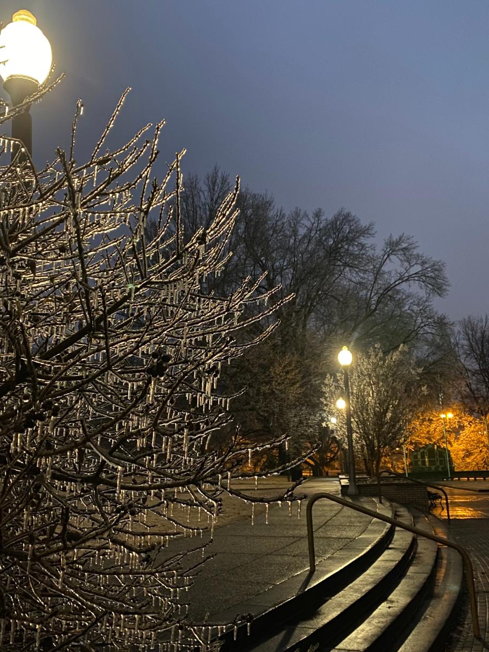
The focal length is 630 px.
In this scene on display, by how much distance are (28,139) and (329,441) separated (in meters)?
33.4

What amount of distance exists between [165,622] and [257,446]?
97cm

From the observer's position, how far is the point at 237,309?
3.86 metres

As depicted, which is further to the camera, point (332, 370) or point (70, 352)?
point (332, 370)

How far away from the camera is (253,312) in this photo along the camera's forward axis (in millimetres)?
27578

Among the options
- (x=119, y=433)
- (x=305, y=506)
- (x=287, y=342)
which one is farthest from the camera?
(x=287, y=342)

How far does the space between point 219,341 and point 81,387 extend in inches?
60.1

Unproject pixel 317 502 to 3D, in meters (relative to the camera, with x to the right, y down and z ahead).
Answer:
(1.63, 3.91, 14.14)

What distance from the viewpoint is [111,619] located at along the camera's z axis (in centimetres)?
318

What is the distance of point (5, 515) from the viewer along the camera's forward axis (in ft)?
9.68

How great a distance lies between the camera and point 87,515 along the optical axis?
3.29 metres

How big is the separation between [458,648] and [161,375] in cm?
553

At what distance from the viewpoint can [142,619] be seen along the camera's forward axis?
3581mm

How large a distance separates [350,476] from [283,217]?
2036cm

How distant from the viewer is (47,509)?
9.62ft

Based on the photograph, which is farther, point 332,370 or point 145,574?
point 332,370

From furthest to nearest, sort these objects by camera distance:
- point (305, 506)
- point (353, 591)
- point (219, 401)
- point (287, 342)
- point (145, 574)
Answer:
point (287, 342), point (305, 506), point (353, 591), point (219, 401), point (145, 574)

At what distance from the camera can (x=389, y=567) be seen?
7934 mm

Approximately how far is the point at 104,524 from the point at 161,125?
213cm

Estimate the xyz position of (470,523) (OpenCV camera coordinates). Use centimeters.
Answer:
(579, 504, 1635)

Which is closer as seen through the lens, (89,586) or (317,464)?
(89,586)

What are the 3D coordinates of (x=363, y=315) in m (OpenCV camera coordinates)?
(7.04, -0.61, 37.56)

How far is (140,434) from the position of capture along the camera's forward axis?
8.61 feet
